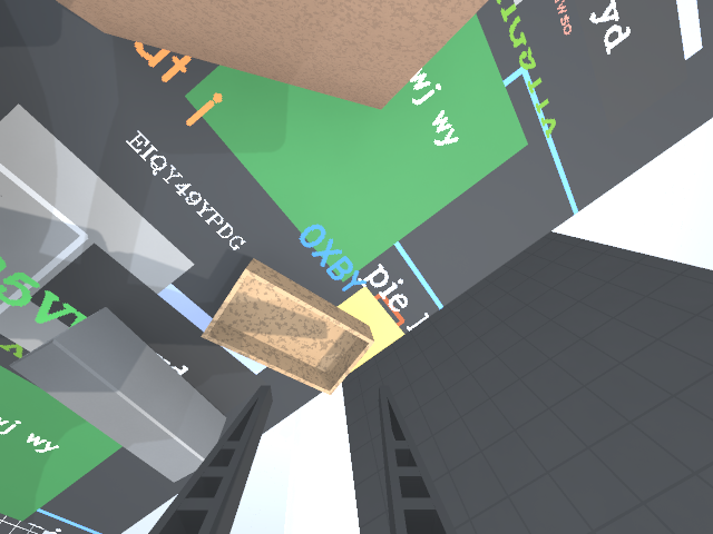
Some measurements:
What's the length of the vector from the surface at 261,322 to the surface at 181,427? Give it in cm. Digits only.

6.4

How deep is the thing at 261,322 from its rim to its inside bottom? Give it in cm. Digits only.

1.4

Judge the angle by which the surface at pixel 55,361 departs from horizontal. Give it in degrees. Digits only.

0

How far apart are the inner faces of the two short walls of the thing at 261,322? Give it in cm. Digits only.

7.0

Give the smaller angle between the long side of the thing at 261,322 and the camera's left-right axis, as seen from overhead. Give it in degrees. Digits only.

37

